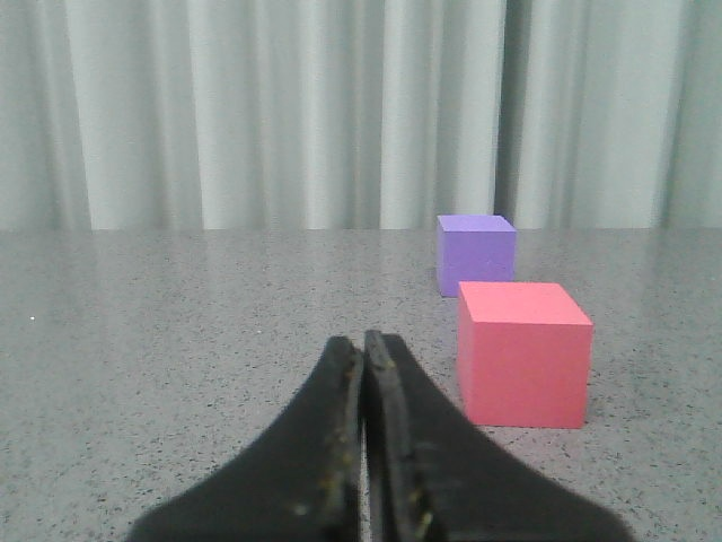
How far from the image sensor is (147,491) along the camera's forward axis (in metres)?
0.252

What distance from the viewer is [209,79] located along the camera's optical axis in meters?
0.670

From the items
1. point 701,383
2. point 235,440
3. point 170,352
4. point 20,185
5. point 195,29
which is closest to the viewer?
point 235,440

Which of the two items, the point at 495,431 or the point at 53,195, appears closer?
the point at 495,431

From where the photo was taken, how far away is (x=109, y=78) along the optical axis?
0.674m

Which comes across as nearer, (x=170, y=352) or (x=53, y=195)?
(x=170, y=352)

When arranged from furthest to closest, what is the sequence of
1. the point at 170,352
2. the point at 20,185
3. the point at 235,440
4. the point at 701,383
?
the point at 20,185 → the point at 170,352 → the point at 701,383 → the point at 235,440

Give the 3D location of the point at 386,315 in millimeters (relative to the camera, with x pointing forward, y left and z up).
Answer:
(443, -20, -56)

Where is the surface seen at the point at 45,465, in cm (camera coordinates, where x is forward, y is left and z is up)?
(27.0, 15.3, -10.6)

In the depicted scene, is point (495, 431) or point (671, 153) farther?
point (671, 153)

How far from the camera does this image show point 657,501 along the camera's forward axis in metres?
0.243

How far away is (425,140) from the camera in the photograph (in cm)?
70.4

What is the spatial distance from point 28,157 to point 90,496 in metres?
0.596

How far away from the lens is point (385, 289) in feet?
1.639

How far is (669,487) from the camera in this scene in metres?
0.252

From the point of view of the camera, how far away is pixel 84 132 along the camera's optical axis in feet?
2.221

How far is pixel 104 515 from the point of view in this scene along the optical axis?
238 mm

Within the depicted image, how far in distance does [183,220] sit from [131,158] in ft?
0.333

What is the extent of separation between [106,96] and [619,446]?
0.656m

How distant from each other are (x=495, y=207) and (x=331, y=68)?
282mm

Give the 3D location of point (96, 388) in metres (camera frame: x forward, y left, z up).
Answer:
(0.339, 0.162, -0.087)

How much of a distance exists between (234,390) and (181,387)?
3.3 cm

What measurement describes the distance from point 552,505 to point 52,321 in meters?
0.463
